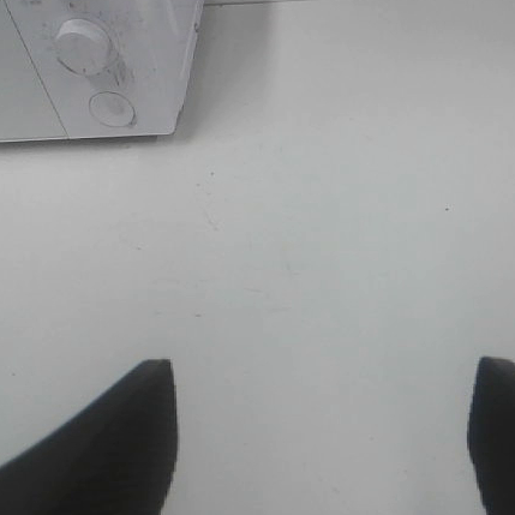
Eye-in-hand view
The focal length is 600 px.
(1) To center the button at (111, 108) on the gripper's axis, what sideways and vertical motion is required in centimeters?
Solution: Left: 16.5 cm and up: 0.1 cm
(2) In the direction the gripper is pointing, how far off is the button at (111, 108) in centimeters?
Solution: 41.1 cm
